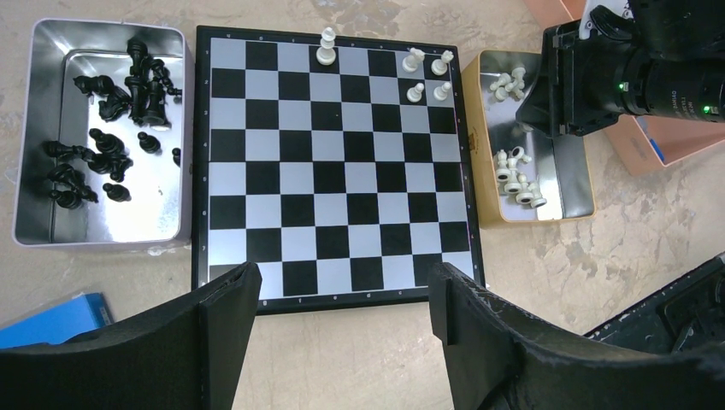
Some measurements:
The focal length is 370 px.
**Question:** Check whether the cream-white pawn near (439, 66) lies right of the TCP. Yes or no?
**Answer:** yes

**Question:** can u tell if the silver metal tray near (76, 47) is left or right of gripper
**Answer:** left

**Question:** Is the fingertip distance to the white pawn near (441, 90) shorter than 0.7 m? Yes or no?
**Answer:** yes

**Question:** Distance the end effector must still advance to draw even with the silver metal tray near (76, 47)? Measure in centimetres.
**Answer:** about 25.4 cm

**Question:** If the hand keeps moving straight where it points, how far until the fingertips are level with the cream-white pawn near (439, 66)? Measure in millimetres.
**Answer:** about 306 mm

